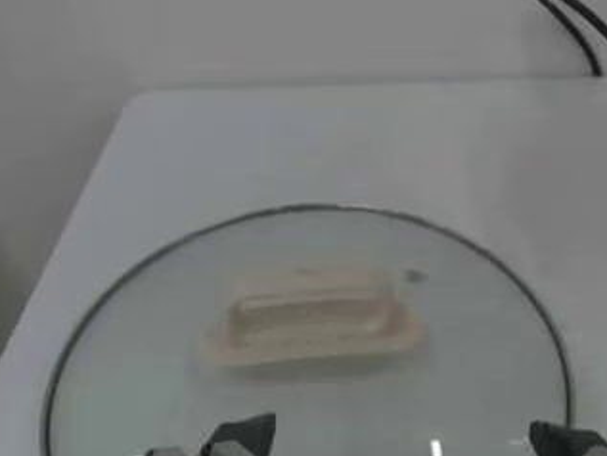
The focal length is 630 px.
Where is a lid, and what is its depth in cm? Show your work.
Position in the image: (339, 319)
Opposite edges: (42, 451), (540, 305)
Span in the image = sqrt((540 - 42)**2 + (451 - 305)**2) = 519 px
Real span ~ 27.0 cm
Distance = focal length * real span / span in the image = 630 * 27.0 / 519 = 32.8 cm
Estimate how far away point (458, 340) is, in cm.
34.9
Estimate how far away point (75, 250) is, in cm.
40.8
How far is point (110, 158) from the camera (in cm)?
48.6
